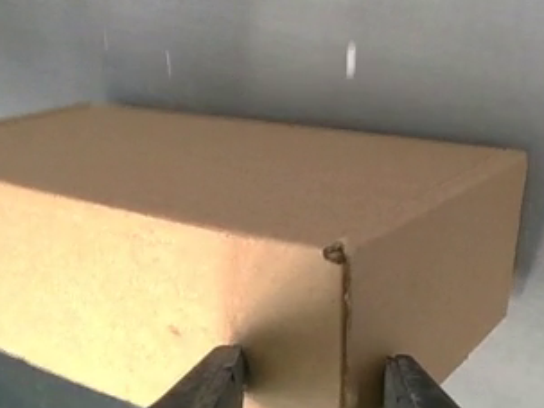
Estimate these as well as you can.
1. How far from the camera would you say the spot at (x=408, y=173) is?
17.6 centimetres.
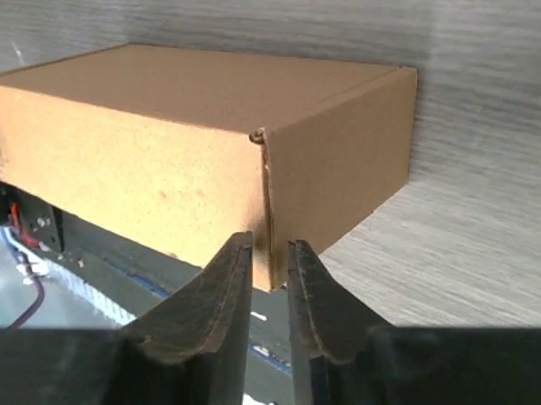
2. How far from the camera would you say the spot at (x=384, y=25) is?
19.4 centimetres.
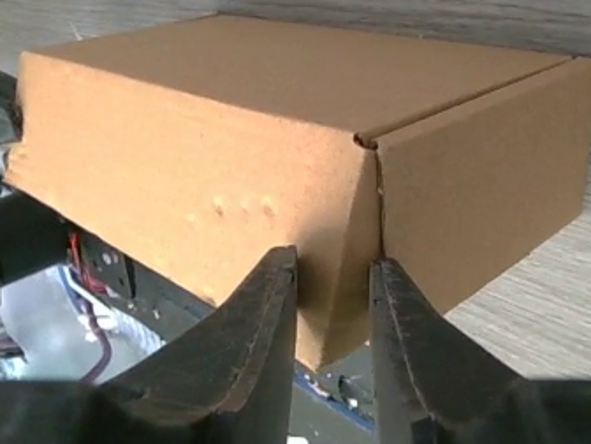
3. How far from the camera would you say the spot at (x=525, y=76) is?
16.8 centimetres.
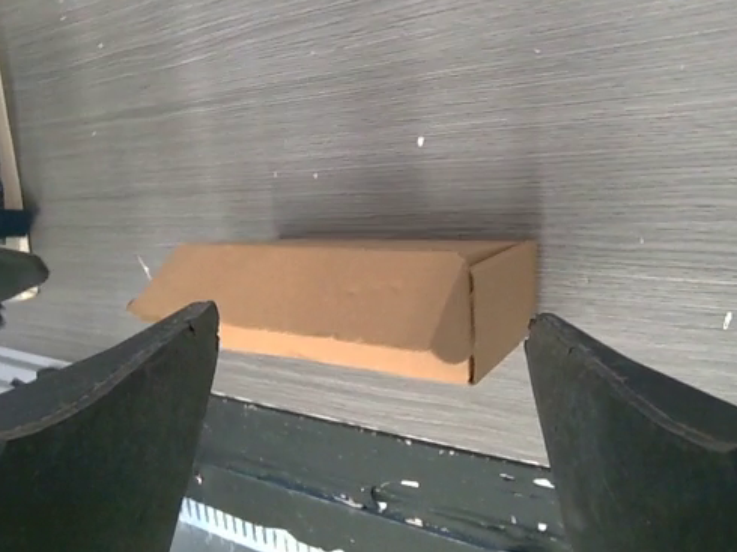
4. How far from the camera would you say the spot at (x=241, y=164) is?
42.1 centimetres.
